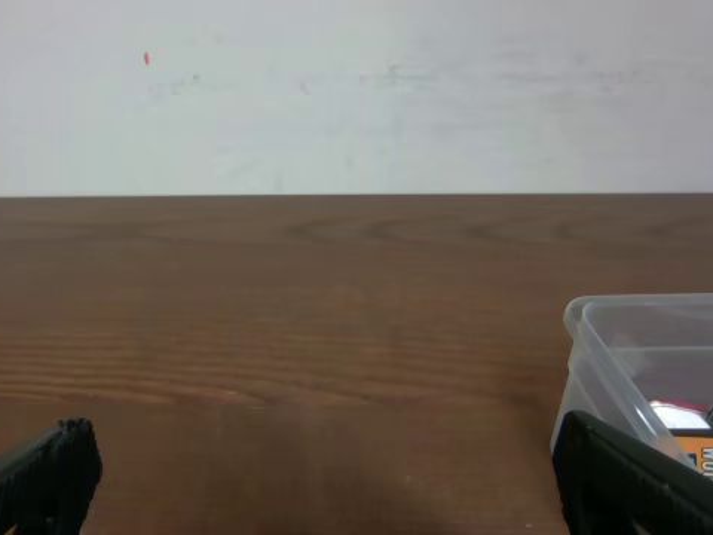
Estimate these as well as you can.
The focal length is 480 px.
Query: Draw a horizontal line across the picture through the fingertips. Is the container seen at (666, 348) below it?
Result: no
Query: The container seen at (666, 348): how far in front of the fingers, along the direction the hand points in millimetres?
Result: 148 millimeters
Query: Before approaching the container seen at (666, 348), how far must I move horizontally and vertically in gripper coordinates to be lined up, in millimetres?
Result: 194 millimeters right, 83 millimeters down
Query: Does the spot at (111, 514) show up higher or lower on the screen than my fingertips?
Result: lower
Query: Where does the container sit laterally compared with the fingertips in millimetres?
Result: 194 millimeters right
